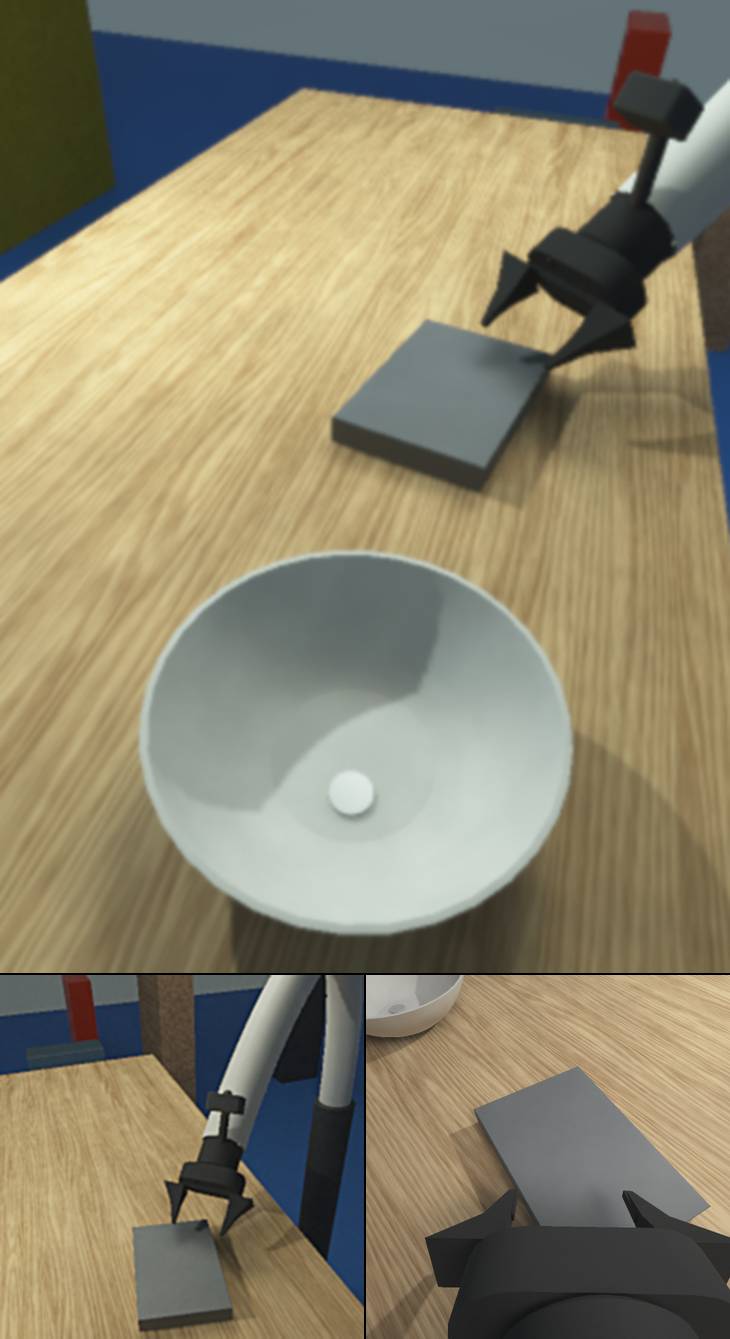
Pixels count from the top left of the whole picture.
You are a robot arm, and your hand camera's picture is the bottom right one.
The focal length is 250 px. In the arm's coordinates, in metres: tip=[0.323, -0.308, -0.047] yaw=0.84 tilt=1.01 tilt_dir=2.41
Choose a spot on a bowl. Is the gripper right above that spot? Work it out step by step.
Bowl: pixel (381, 999)
Spot straight below the gripper: (566, 1206)
Error right in the picture: about -0.242 m
Error up in the picture: about 0.300 m
Picture right, in the arm's axes = (cos(yaw), sin(yaw)) = (cos(0.84), sin(0.84)) = (0.667, 0.745)
Picture up, in the arm's axes = (-sin(yaw), cos(yaw)) = (-0.745, 0.667)
Move = error right * picture right + error up * picture up = -0.242 * (0.667, 0.745) + 0.300 * (-0.745, 0.667) = (-0.385, 0.020) m
Target = tip + move = (0.323, -0.308) + (-0.385, 0.020) = (-0.062, -0.288) m
Distance to move = sqrt((-0.385)^2 + 0.020^2) = 0.386 m
Lined up (within 0.02 m)? 0.386 >= 0.02, so no
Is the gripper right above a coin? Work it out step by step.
Coin: pixel (397, 1008)
Spot straight below the gripper: (566, 1206)
Error right in the picture: about -0.214 m
Error up in the picture: about 0.278 m
Picture right, in the arm's axes = (cos(yaw), sin(yaw)) = (cos(0.84), sin(0.84)) = (0.667, 0.745)
Picture up, in the arm's axes = (-sin(yaw), cos(yaw)) = (-0.745, 0.667)
Move = error right * picture right + error up * picture up = -0.214 * (0.667, 0.745) + 0.278 * (-0.745, 0.667) = (-0.350, 0.026) m
Target = tip + move = (0.323, -0.308) + (-0.350, 0.026) = (-0.027, -0.282) m
Distance to move = sqrt((-0.350)^2 + 0.026^2) = 0.351 m
Lined up (within 0.02 m)? 0.351 >= 0.02, so no
